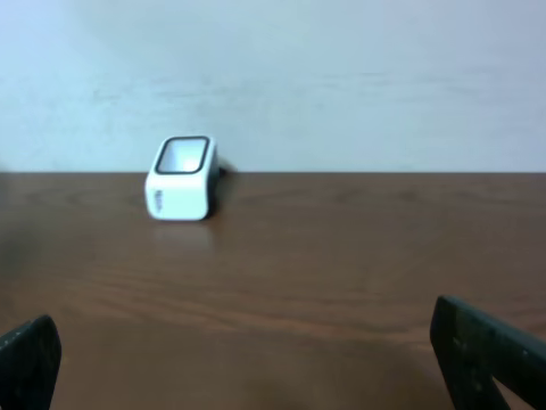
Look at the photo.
what's the real distance the point at (49, 163) to the point at (116, 99)
Roughly is fine.
Answer:
211 mm
How much is the distance from the point at (463, 146) to the point at (406, 78)? Roughly is fine.
Answer:
138 mm
how far apart the point at (383, 160) and the point at (393, 211)
Roughly is fine.
Answer:
112 mm
Tell me how far into the scene the point at (383, 160) sits, measured from the camera. Roughly is fine.
Answer:
598 mm
